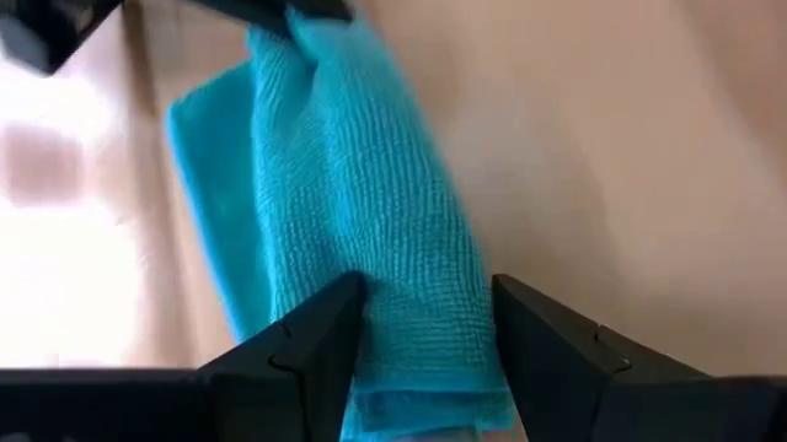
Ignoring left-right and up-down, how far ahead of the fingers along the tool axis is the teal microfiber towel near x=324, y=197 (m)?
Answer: 0.013 m
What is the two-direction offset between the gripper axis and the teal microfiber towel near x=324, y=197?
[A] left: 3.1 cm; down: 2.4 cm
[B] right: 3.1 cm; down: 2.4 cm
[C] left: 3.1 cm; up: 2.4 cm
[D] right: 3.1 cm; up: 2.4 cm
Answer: [C]
